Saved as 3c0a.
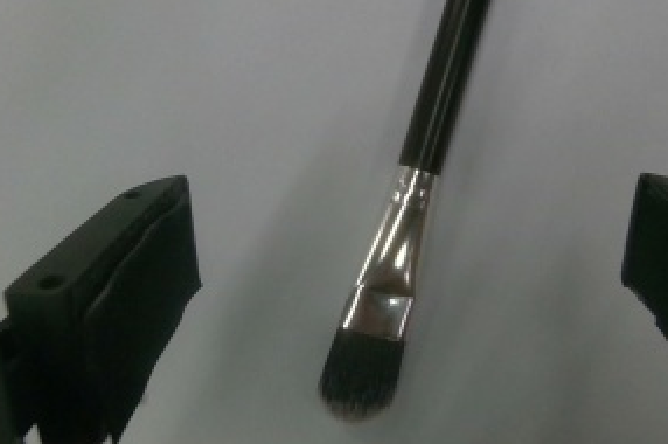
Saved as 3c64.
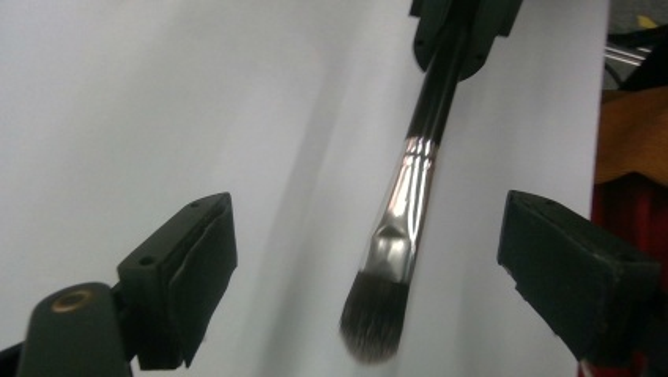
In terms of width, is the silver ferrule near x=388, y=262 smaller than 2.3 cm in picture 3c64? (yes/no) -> Yes.
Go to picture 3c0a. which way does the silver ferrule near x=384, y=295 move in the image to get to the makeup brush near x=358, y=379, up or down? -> Down.
